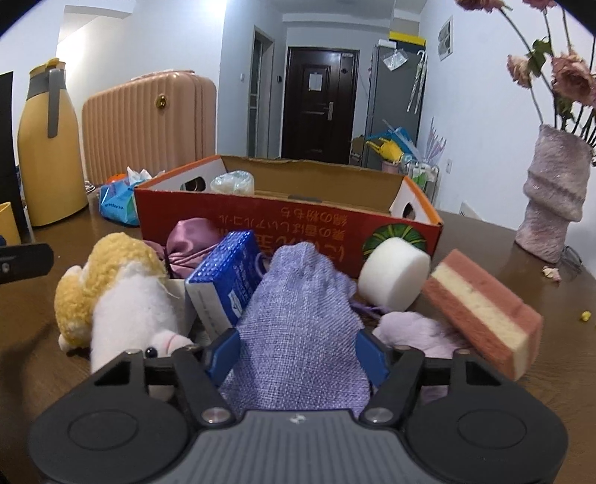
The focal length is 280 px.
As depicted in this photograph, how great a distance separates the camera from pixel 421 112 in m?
2.32

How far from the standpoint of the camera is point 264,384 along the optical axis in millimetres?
123

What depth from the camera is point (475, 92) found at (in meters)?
1.03

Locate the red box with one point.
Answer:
[287,219]

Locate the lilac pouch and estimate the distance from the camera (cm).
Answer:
(298, 328), 14.2 cm

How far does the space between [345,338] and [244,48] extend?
3463mm

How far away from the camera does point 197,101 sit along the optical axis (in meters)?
0.42

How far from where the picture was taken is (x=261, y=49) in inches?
117.48

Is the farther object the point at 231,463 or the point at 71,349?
the point at 71,349

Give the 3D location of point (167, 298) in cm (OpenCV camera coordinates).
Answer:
(-7.6, 1.7, 14.8)

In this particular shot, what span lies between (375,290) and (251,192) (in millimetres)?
236

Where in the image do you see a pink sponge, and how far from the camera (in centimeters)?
(484, 313), 11.5 centimeters

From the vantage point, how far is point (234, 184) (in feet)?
1.15

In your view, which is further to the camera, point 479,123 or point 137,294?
point 479,123

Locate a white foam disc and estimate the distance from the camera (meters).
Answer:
(395, 273), 0.190 meters

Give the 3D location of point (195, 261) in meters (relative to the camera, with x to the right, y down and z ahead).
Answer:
(-0.083, -0.005, 0.212)

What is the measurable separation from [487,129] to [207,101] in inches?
48.22

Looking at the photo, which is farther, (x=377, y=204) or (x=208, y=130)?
(x=208, y=130)

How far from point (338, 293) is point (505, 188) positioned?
1.07 m

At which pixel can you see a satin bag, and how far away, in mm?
(194, 236), 218 mm

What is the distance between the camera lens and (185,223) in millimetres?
218

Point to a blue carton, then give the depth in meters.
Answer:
[227, 279], 0.170 meters

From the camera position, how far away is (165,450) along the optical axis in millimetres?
44
